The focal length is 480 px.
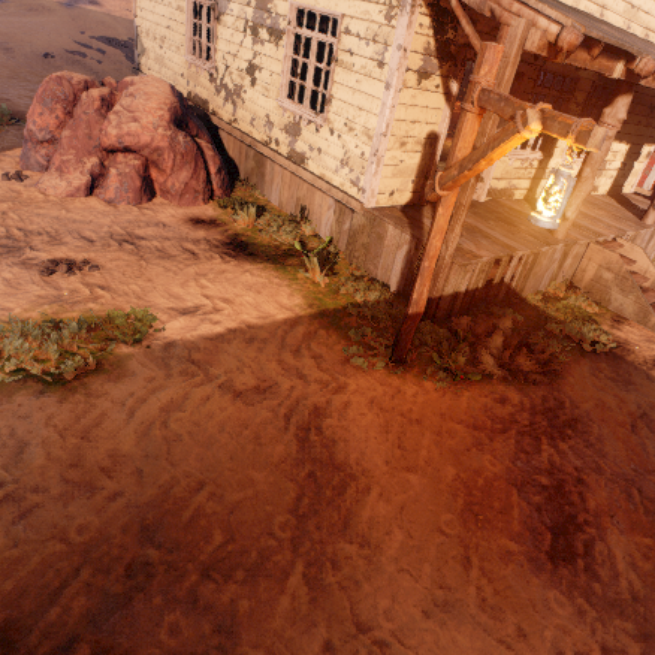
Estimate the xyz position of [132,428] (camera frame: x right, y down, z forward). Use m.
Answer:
(-1.69, 0.89, 4.30)

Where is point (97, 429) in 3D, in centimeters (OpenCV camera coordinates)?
(-195, 89, 423)

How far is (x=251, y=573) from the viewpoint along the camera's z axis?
3349mm

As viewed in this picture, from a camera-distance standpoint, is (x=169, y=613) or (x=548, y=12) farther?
(x=548, y=12)

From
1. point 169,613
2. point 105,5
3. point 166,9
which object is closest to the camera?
point 169,613

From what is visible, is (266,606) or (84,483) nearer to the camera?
(266,606)

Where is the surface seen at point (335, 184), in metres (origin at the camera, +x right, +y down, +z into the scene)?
(0.16, -2.34, 7.99)

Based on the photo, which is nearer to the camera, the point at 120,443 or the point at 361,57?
the point at 120,443

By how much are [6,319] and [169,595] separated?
12.0ft

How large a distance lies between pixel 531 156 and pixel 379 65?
4109mm

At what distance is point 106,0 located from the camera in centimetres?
2035

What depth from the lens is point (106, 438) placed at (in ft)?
13.7

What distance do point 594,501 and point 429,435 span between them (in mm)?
1693

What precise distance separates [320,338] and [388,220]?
7.73 ft

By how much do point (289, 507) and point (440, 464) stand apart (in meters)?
1.57

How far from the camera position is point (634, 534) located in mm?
4147

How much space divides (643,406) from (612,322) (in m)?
2.49

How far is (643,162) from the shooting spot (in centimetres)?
1265

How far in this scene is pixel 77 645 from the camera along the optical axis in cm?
284

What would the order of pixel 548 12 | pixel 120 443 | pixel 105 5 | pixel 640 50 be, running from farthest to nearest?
pixel 105 5, pixel 640 50, pixel 548 12, pixel 120 443

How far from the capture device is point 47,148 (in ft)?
29.2

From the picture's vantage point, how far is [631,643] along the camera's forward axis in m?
3.28

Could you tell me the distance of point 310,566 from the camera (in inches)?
136
